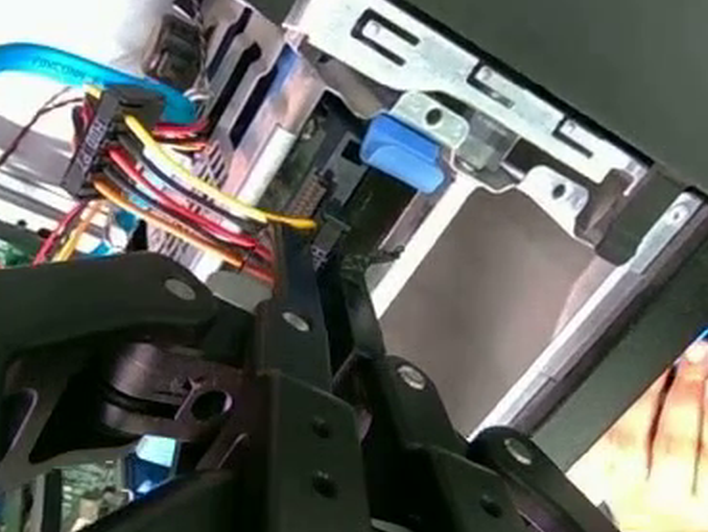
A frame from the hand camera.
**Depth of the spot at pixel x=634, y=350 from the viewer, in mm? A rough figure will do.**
182 mm

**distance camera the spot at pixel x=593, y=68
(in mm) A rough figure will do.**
145 mm

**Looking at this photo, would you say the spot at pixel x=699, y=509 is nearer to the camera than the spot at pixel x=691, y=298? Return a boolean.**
false

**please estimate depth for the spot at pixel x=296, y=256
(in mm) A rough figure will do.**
147 mm

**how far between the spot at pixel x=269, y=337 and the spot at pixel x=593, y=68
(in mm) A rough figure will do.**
78 mm

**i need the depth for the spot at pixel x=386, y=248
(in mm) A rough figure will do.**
176 mm

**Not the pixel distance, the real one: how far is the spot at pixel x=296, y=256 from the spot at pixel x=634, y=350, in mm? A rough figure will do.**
86 mm

